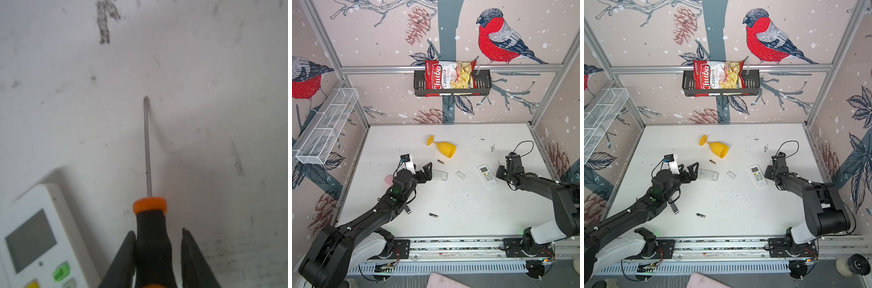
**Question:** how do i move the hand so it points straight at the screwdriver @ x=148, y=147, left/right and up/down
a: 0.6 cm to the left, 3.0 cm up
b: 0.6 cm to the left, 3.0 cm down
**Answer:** a: 0.6 cm to the left, 3.0 cm up

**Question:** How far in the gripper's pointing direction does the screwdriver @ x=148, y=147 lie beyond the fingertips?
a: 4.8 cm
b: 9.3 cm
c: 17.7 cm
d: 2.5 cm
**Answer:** a: 4.8 cm

